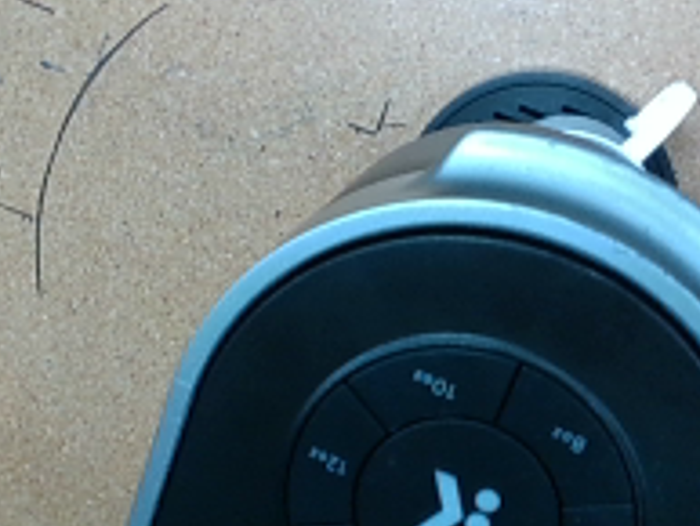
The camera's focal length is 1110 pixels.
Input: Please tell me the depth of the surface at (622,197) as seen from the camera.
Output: 19.7 cm
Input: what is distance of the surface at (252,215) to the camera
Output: 53.0 cm
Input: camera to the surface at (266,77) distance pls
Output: 51.3 cm
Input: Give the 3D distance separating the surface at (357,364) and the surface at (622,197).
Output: 5.7 cm
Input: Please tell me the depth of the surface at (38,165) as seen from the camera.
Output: 54.7 cm
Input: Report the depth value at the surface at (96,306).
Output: 55.9 cm
